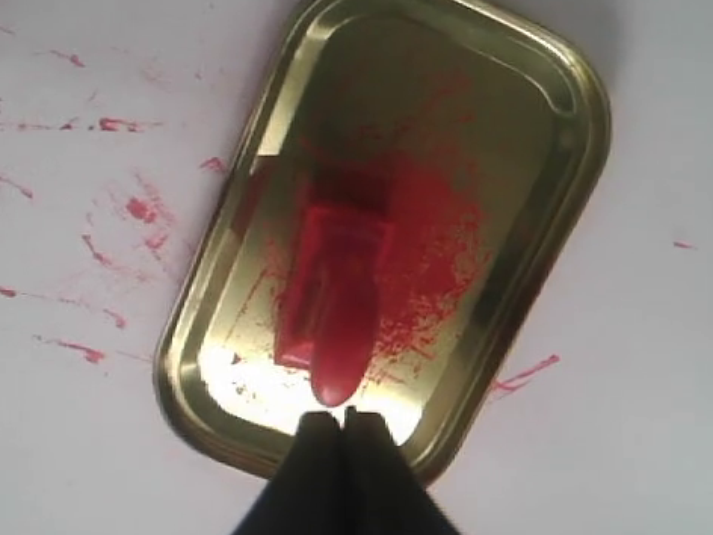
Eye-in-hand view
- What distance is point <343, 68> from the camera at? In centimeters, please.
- Approx. 17.9 centimeters.
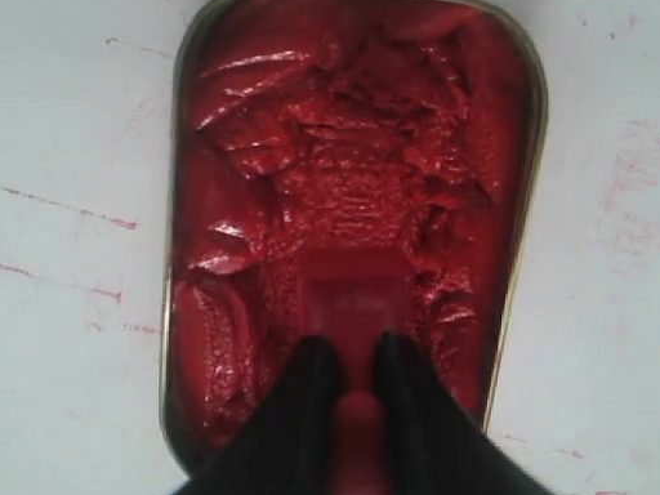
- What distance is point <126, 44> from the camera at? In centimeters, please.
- Approx. 15.9 centimeters.
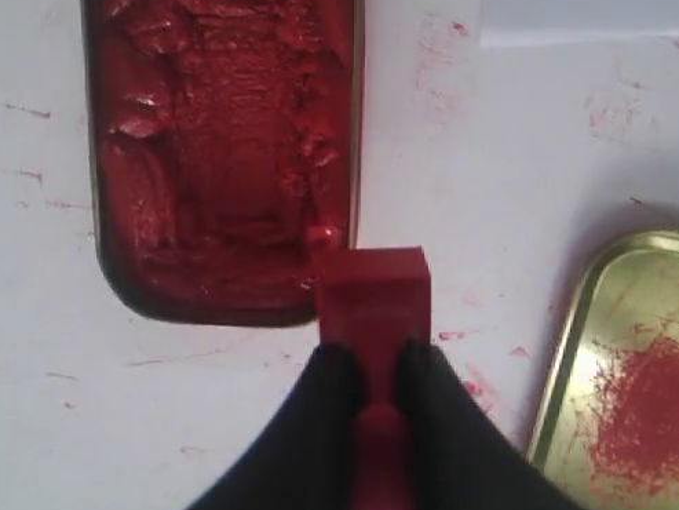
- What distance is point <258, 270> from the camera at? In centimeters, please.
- Approx. 22.8 centimeters.
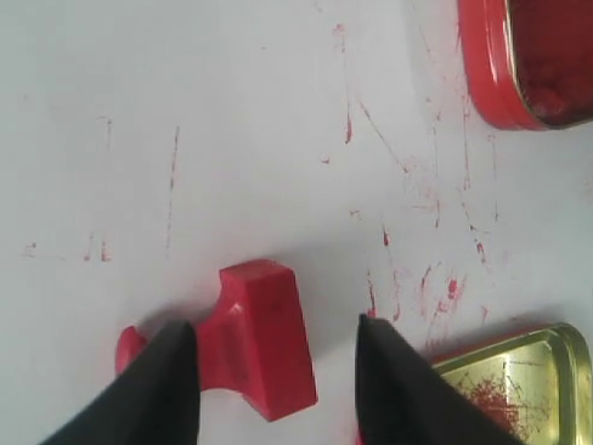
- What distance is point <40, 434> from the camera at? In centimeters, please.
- Approx. 15.5 centimeters.
